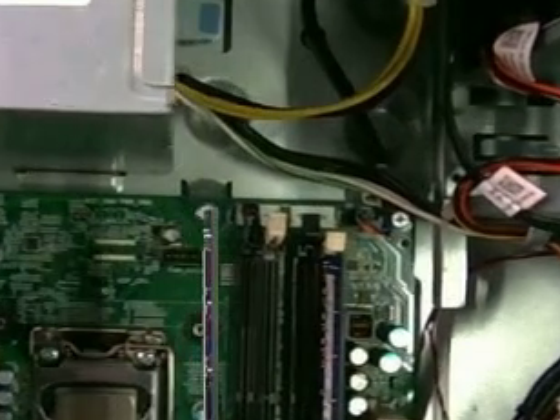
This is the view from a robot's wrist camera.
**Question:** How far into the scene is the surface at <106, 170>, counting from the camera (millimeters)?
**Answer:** That's 265 millimeters.

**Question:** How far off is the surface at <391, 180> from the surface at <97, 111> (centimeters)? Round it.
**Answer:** The distance is about 16 centimeters.

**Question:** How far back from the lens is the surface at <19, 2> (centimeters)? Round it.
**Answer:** I'd say 13 centimeters.

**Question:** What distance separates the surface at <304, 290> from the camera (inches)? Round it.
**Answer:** Estimated at 11 inches.

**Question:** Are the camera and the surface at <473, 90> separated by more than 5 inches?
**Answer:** yes

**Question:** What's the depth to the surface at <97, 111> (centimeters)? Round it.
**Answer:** The depth is 13 centimeters.

